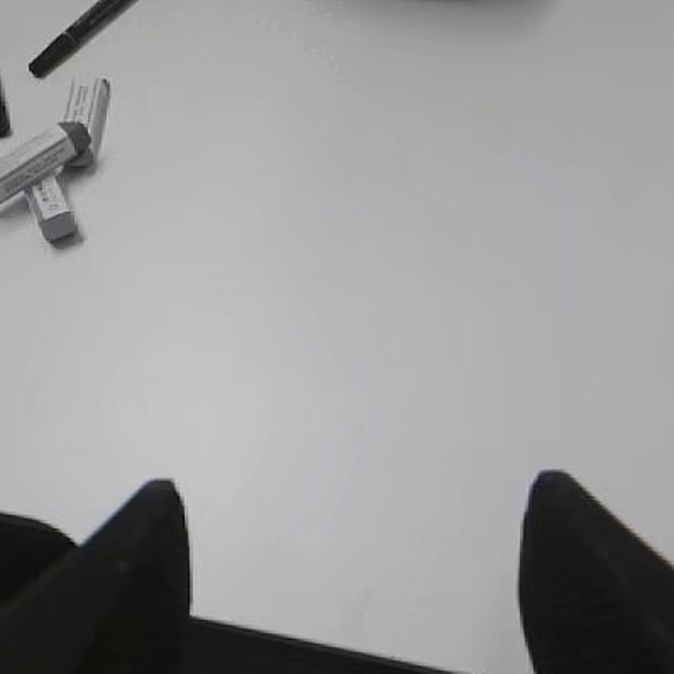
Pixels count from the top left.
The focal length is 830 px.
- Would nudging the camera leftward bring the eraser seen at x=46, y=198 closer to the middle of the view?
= yes
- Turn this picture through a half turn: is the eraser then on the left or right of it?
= right
